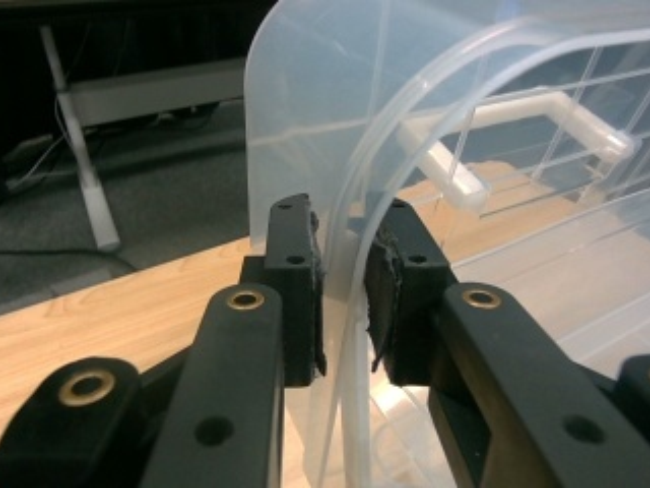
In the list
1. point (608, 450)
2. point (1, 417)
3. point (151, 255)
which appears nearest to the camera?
point (608, 450)

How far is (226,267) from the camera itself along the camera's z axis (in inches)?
17.10

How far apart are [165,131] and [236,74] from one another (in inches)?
19.15

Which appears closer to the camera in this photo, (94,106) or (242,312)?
(242,312)

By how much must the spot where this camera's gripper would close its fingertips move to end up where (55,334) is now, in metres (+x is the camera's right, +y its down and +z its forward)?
(-0.225, 0.080, 0.248)

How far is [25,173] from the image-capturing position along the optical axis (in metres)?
1.57

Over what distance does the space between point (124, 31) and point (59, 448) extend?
5.784 ft

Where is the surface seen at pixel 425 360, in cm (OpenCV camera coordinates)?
(2.0, 2.3, 8.9)

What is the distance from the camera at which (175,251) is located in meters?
1.38

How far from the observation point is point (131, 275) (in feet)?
1.35

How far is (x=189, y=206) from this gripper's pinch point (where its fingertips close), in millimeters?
1530

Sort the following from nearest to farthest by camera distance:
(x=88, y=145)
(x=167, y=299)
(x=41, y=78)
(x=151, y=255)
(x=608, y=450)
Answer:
(x=608, y=450) → (x=167, y=299) → (x=151, y=255) → (x=41, y=78) → (x=88, y=145)

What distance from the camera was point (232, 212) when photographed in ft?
5.09

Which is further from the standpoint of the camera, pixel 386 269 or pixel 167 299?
pixel 167 299

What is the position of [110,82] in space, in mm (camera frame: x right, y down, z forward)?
(-704, -530, 1414)

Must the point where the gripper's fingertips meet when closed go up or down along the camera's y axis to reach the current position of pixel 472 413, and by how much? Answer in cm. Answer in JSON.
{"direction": "down", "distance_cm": 3.3}

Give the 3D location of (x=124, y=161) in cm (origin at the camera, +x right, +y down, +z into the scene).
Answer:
(-79.9, -32.8, 172.6)

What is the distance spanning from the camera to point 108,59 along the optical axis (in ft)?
5.00

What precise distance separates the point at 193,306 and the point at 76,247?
1.16m

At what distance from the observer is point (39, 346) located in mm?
346

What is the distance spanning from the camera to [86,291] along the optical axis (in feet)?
1.29

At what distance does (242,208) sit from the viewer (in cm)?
157.6

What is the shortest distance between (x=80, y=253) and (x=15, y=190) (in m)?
0.45

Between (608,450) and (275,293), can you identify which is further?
(275,293)

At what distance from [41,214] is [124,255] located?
1.214 ft

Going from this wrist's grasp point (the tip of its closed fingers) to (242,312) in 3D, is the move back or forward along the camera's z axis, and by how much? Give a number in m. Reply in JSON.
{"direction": "back", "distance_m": 0.035}
